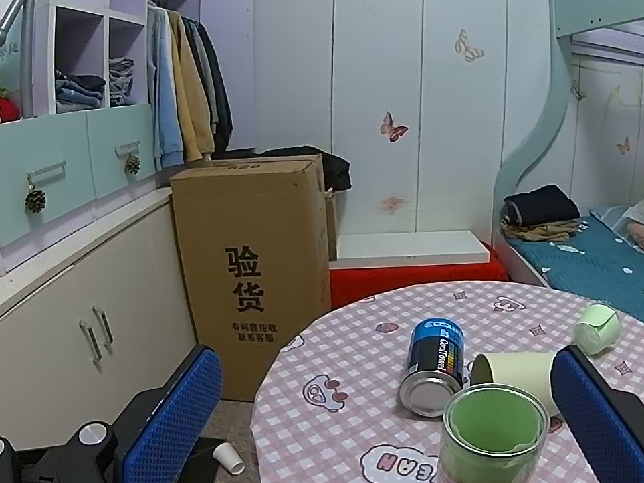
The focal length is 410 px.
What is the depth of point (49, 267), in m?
0.611
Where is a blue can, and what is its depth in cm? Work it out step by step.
Position in the image: (437, 346)
Edge pixels: (407, 361), (462, 374)
Apparent size = √((462 - 407)² + (374 - 361)²) = 57 px
Real size ≈ 5.9 cm
Distance from the camera = focal length · real size / apparent size = 410 · 5.9 / 57 = 42.4 cm
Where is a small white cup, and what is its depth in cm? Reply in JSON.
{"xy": [225, 452], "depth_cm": 112.2}
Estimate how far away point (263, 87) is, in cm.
173.0
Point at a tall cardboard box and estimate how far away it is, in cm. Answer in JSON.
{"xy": [251, 223], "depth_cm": 117.6}
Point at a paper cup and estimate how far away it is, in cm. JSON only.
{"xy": [525, 370], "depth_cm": 36.9}
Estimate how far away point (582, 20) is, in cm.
140.2
